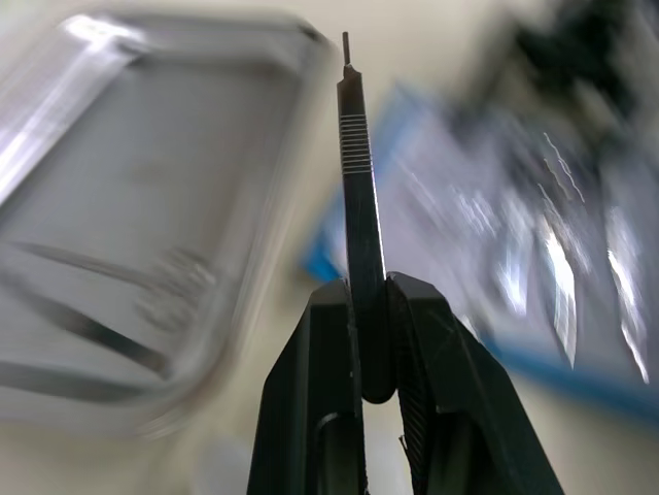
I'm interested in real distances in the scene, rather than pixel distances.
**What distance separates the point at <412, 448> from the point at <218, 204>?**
197mm.

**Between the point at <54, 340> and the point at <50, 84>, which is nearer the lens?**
The point at <54, 340>.

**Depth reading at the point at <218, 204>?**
239mm.

